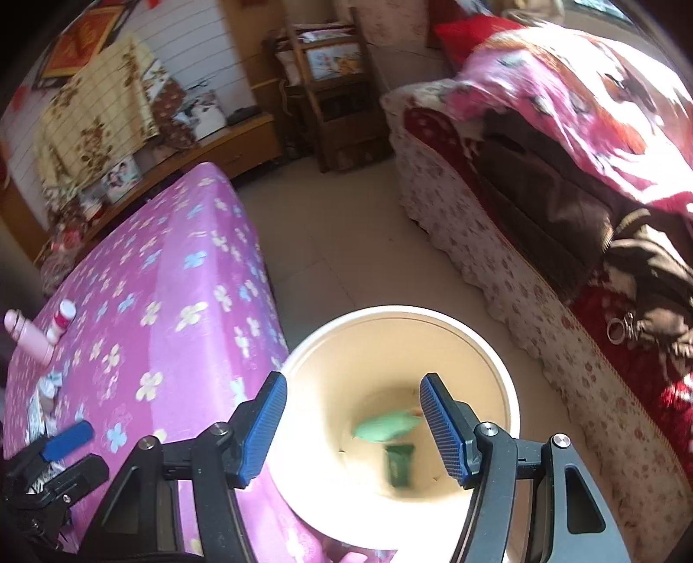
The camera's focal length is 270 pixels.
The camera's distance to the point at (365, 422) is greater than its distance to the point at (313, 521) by 7 inches.
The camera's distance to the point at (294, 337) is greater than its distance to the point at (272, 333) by 10 inches.
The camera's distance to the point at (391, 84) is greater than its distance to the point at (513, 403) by 32 inches.
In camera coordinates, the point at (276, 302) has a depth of 33 inches.
